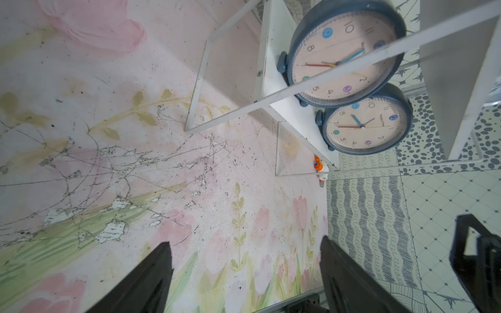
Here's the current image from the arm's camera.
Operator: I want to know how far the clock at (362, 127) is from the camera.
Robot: About 29 cm from the camera.
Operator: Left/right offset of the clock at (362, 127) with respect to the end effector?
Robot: Roughly 19 cm right.
